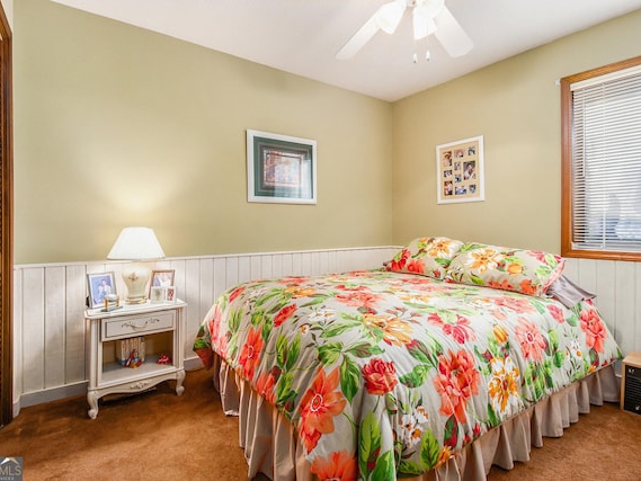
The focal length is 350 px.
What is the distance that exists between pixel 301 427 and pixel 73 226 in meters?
2.07

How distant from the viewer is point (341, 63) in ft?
10.2

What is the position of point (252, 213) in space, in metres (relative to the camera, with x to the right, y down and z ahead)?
(-0.61, -0.24, 3.08)

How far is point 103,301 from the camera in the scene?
2.23 meters

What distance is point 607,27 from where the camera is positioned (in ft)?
8.13

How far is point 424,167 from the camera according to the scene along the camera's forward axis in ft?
12.3

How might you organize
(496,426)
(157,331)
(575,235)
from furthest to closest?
(575,235)
(157,331)
(496,426)

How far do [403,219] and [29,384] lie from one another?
3545mm

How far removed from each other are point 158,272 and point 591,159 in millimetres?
3260

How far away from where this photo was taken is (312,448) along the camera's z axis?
3.69ft

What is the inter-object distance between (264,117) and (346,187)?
1.13 metres

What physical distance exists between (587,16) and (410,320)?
8.28 ft

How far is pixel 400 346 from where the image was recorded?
130cm

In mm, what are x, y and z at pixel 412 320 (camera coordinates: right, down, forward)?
(399, 347, 1520)

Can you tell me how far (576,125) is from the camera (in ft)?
8.71

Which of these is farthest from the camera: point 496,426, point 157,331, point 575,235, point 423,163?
point 423,163

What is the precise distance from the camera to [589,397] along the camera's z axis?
89.4 inches

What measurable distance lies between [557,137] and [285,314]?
2.54 meters

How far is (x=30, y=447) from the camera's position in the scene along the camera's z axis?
174 cm

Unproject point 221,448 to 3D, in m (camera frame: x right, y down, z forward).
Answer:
(-0.51, 1.07, 1.77)

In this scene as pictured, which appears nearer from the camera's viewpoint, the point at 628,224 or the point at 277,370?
the point at 277,370

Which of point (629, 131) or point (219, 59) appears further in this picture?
point (219, 59)

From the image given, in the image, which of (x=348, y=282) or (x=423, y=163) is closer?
(x=348, y=282)
